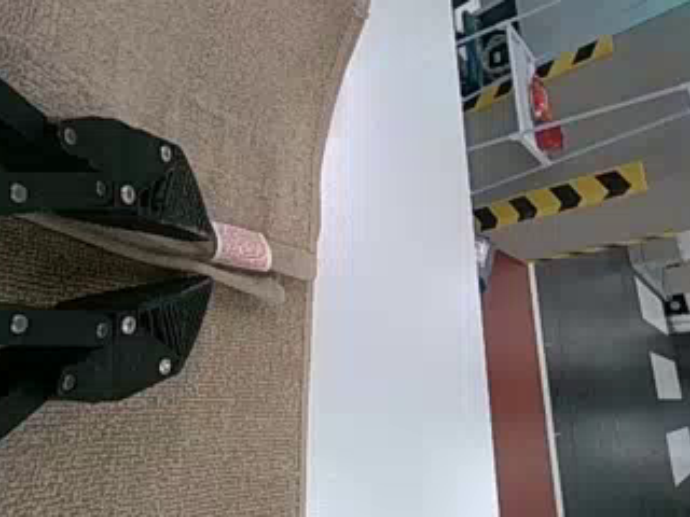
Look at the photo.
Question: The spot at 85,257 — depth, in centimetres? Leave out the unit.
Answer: 18.5

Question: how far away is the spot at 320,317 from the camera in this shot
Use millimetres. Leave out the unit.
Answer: 274

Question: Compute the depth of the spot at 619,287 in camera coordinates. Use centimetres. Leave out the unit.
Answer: 497.7

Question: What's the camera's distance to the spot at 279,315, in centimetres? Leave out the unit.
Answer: 24.7

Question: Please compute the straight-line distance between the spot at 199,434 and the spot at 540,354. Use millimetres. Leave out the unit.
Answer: 2988

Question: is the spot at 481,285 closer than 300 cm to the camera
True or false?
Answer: True.

